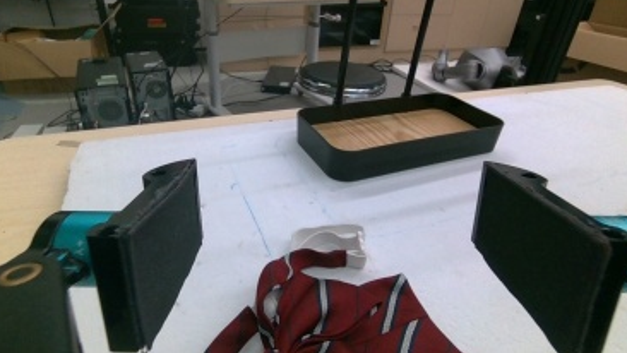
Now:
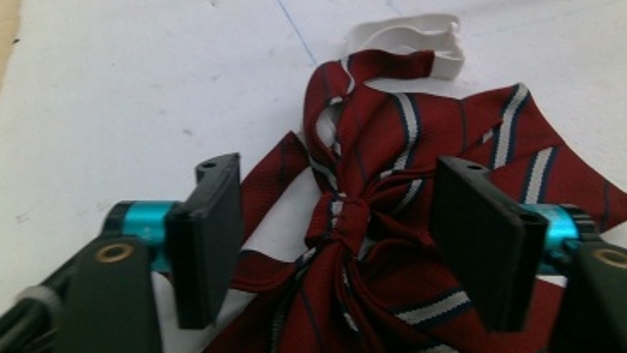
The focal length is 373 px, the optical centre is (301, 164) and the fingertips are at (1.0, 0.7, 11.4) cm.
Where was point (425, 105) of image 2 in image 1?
[335, 289]
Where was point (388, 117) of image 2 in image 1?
[311, 297]
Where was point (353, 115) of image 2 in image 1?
[290, 294]
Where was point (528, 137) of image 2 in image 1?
[405, 311]
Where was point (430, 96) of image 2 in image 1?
[340, 283]
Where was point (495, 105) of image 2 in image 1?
[384, 288]
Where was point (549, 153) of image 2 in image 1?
[415, 323]
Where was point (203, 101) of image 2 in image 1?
[189, 281]
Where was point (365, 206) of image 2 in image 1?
out of view
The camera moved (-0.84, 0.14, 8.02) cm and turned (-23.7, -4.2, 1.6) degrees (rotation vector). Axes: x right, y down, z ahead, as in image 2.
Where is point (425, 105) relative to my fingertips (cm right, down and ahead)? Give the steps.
In image 1: (335, 289)
Lens distortion: small
Corrected for the turn = (335, 289) rotated by (23.7, 4.2, -1.6) degrees = (362, 129)
Parallax in x = 362 - 425 = -63 px
Pixels from centre = 362 - 301 = 61 px
Depth = (focal length · move right - pixels from centre · move ahead) / parallax = (373 · (-0.84) - 61 · 8.02) / (-63) = (-313.32 - 489.22) / (-63) = -802.54 / (-63) = 12.7 cm
Right of the camera = (x - centre x) · depth / focal length = (425 - 301) · 12.7 / 373 = 4.2 cm
Down from the camera = (y - centre y) · depth / focal length = (105 - 164) · 12.7 / 373 = -2.0 cm
Offset = (right, down, depth) - fingertips = (4.2, -2.0, 12.7) - (1.0, 0.7, 11.4) = (3.2, -2.7, 1.3) cm
If I closed now, would that point be between the fingertips? no
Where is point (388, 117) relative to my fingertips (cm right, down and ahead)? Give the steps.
In image 1: (311, 297)
Lens distortion: small
Corrected for the turn = (311, 297) rotated by (23.7, 4.2, -1.6) degrees = (339, 137)
Parallax in x = 339 - 388 = -49 px
Pixels from centre = 339 - 301 = 38 px
Depth = (focal length · move right - pixels from centre · move ahead) / parallax = (373 · (-0.84) - 38 · 8.02) / (-49) = (-313.32 - 304.76) / (-49) = -618.08 / (-49) = 12.6 cm
Right of the camera = (x - centre x) · depth / focal length = (388 - 301) · 12.6 / 373 = 2.9 cm
Down from the camera = (y - centre y) · depth / focal length = (117 - 164) · 12.6 / 373 = -1.6 cm
Offset = (right, down, depth) - fingertips = (2.9, -1.6, 12.6) - (1.0, 0.7, 11.4) = (1.9, -2.3, 1.2) cm
If I closed now, would that point be between the fingertips? no
